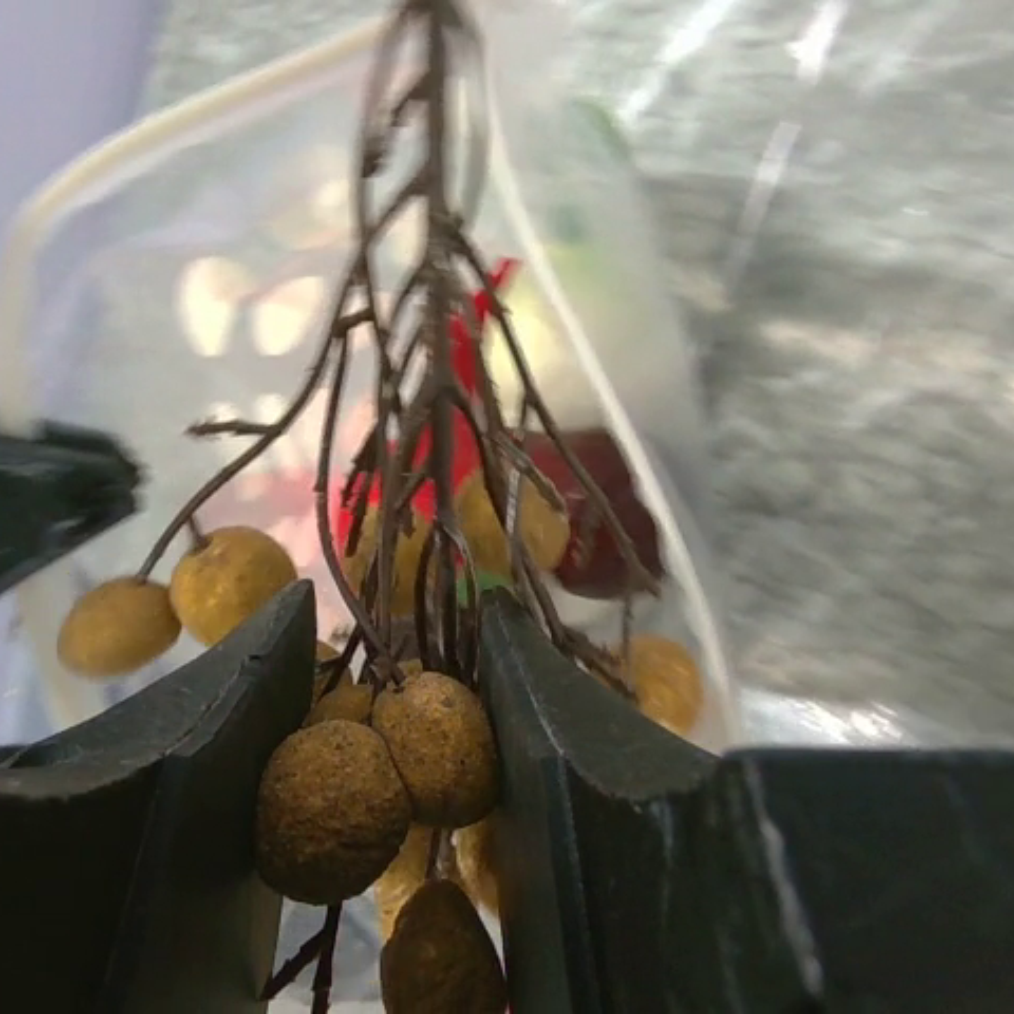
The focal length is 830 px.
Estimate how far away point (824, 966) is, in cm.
2.9
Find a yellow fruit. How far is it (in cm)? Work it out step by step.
Pixel: (119, 628)
Endpoints: (59, 656), (167, 602)
Size in the image = √((167 − 59)² + (656 − 602)²) = 121 px
True size ≈ 2.1 cm
Distance = focal length × true size ÷ size in the image = 830 × 2.1 ÷ 121 = 14.4 cm
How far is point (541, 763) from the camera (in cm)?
7.5
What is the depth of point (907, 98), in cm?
25.7
